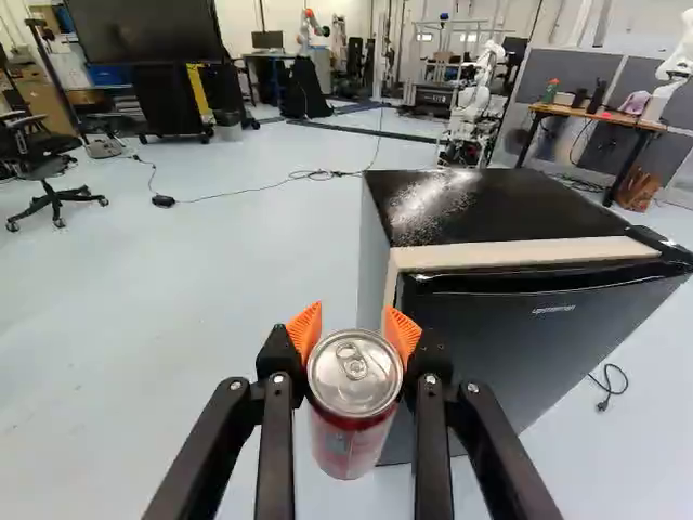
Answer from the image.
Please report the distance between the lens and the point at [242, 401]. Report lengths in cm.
11.5 centimetres.

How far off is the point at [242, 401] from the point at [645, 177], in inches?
141.1 inches.

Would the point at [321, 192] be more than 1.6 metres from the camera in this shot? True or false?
True.

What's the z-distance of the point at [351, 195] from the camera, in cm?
243.3 centimetres.

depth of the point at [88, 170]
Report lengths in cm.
283.2 centimetres.

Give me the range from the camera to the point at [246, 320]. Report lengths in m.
1.264 metres.

